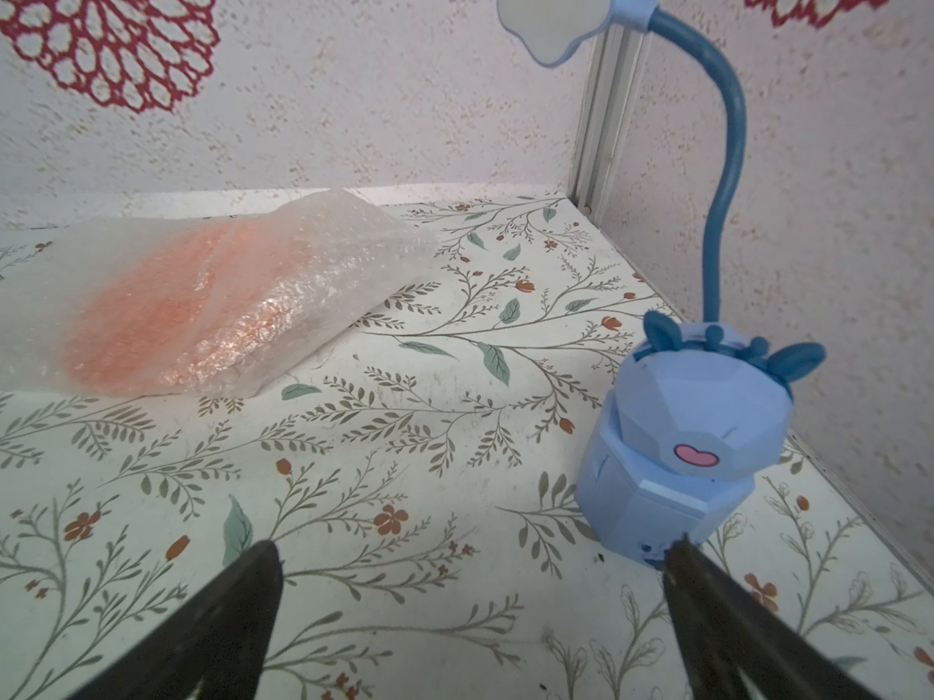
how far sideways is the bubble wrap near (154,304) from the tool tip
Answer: left by 201 millimeters
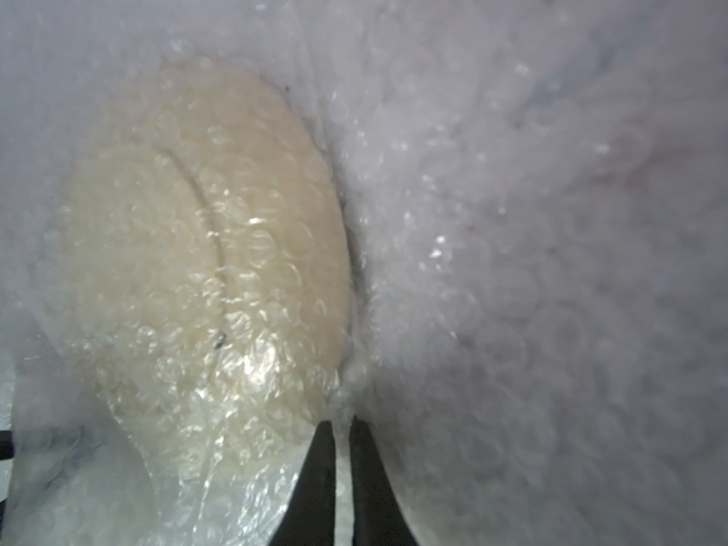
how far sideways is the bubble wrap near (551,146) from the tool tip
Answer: right by 47 millimeters
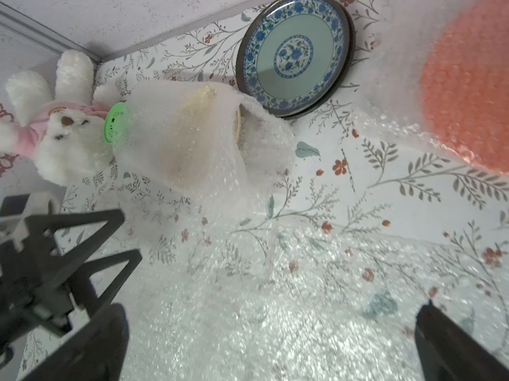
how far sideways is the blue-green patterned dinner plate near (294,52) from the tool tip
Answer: right by 25 millimeters
